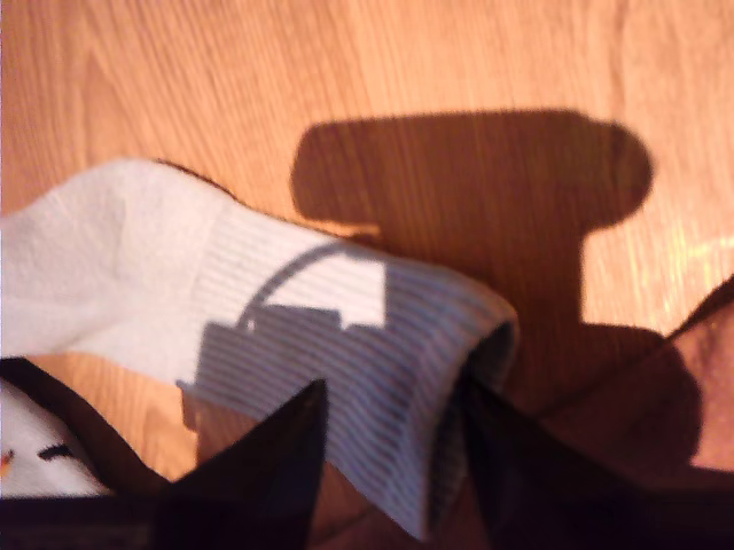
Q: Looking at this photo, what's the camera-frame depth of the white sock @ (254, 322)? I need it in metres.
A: 0.162 m
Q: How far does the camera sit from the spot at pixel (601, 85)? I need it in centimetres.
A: 11.9 cm
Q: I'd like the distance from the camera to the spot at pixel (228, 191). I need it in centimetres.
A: 16.7 cm
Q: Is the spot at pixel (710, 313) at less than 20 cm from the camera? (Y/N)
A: Y
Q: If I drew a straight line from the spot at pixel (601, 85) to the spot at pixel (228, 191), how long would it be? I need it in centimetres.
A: 11.1 cm
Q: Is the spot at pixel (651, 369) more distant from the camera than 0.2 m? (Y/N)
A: N
